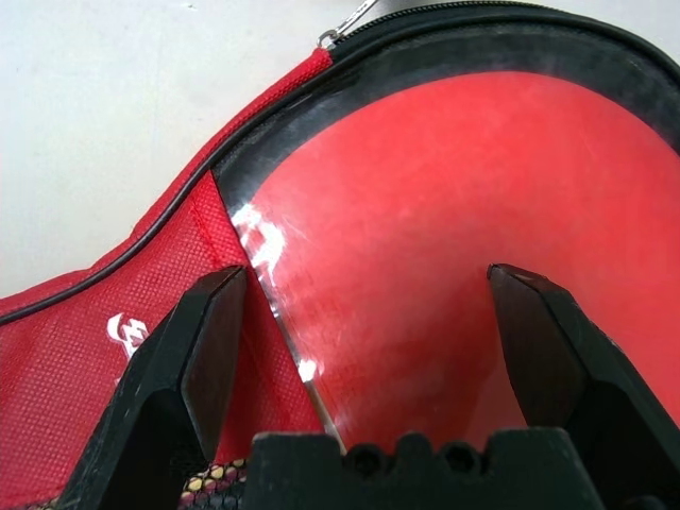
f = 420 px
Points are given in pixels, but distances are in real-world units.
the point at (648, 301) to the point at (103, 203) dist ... 177 millimeters.
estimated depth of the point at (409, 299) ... 124 millimeters.
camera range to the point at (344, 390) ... 119 millimeters.
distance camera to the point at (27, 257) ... 131 millimeters.
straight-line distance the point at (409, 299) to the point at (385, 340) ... 14 millimeters.
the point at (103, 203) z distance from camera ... 134 millimeters.
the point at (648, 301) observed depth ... 131 millimeters.
